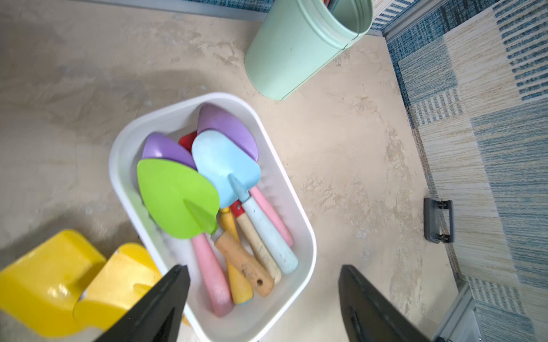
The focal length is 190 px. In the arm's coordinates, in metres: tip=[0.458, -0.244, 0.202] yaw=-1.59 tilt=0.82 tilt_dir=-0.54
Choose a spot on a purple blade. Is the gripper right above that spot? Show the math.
Purple blade: pixel (228, 124)
Spot straight below the gripper: (204, 237)
Error right in the image ≈ 0.012 m
Error up in the image ≈ 0.122 m
Image right, in the arm's axes = (cos(yaw), sin(yaw)) = (cos(-1.59), sin(-1.59)) = (-0.019, -1.000)
Image up, in the arm's axes = (-sin(yaw), cos(yaw)) = (1.000, -0.019)
Move = error right × image right + error up × image up = 0.012 × (-0.019, -1.000) + 0.122 × (1.000, -0.019) = (0.122, -0.014) m
New position = tip + move = (0.458, -0.244) + (0.122, -0.014) = (0.580, -0.258) m
Distance to move = √(0.122² + (-0.014)²) = 0.123 m
Lined up (within 0.02 m)? 0.123 ≥ 0.02, so no
